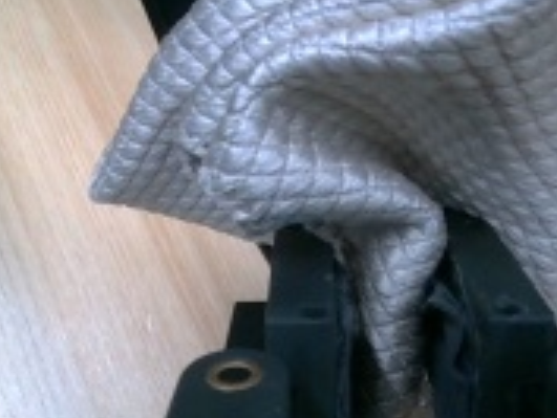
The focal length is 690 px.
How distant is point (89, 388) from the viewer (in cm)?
14.7

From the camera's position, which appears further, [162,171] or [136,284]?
[136,284]

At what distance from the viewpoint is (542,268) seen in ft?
0.31

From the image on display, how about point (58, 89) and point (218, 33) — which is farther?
point (58, 89)

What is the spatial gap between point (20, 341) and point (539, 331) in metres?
0.12

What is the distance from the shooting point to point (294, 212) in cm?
8.8

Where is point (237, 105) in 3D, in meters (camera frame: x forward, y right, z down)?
(0.084, -0.005, -0.013)

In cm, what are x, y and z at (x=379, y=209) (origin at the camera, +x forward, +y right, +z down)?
(8.6, 1.3, 0.0)

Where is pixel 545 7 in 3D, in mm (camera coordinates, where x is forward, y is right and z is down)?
(73, 29, -22)

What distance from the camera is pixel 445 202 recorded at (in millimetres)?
94

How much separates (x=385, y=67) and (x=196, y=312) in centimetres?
9.2

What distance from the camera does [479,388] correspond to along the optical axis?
71 mm

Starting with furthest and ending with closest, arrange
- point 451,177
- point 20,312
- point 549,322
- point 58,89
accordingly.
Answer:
point 58,89 > point 20,312 > point 451,177 > point 549,322

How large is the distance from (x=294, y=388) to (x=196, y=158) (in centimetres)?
3.4

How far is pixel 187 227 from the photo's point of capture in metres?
0.17

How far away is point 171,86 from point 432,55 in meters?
0.03

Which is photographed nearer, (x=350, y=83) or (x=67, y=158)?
(x=350, y=83)

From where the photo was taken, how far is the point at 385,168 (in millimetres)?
88

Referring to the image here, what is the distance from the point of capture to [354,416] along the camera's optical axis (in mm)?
90

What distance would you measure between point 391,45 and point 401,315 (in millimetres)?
34

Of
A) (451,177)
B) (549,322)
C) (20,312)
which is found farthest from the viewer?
(20,312)

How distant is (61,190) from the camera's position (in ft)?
0.56

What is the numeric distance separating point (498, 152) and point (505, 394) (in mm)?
31
